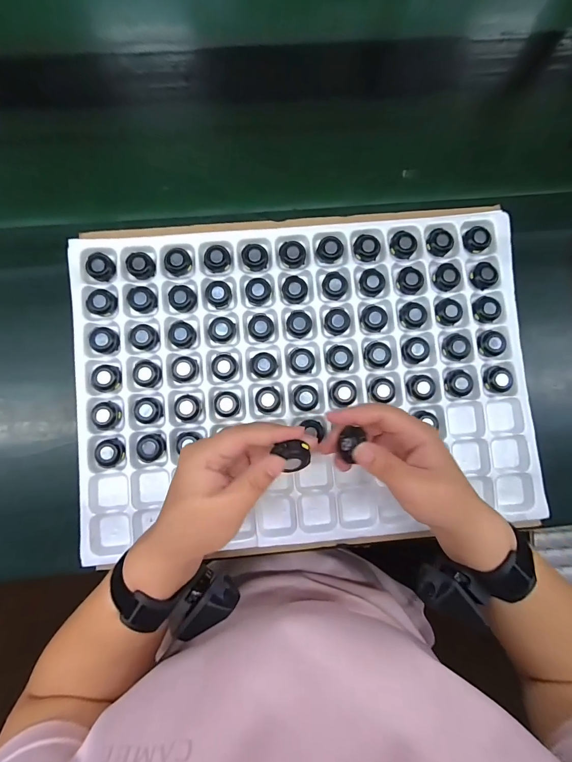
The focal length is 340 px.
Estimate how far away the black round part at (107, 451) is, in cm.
36.3
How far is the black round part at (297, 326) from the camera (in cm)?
38.5
